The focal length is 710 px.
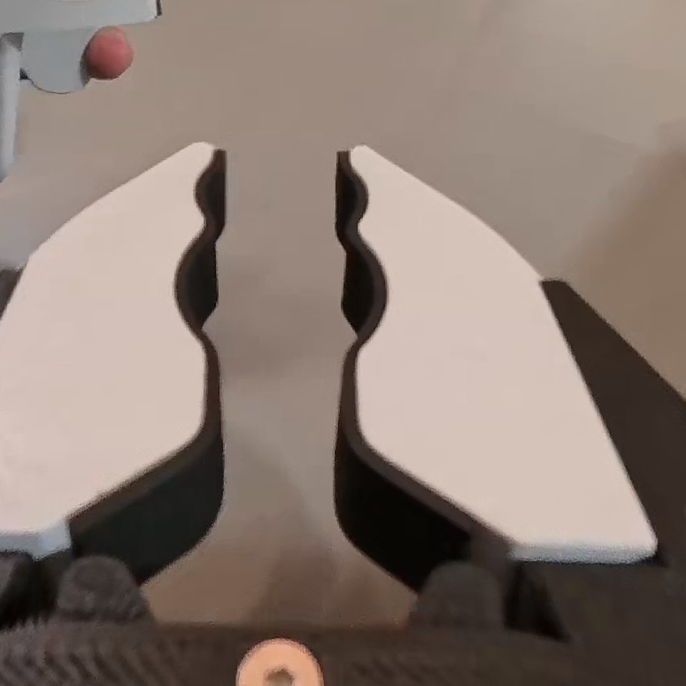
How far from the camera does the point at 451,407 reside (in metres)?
0.081

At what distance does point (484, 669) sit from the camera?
2.31 inches

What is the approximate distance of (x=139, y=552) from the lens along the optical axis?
7.5 centimetres

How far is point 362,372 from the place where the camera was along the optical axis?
84 millimetres

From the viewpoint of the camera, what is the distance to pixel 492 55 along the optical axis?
311mm

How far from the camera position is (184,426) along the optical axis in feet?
0.251

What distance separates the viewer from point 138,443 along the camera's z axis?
0.074 m
